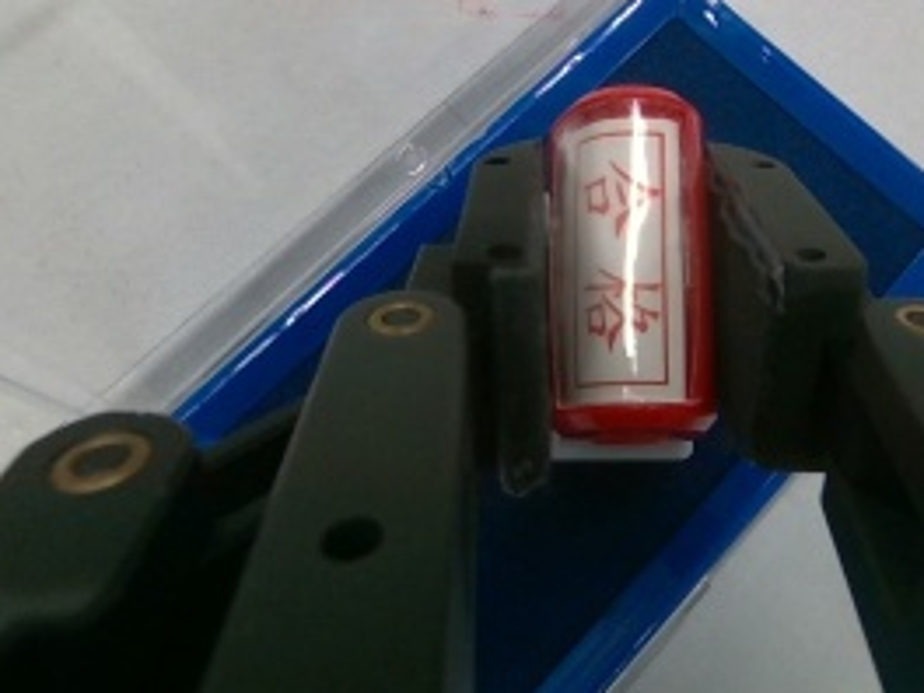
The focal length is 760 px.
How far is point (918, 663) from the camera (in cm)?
6.5
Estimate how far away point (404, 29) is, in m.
0.165
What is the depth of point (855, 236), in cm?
14.2
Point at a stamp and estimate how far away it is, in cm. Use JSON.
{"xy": [628, 267], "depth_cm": 10.2}
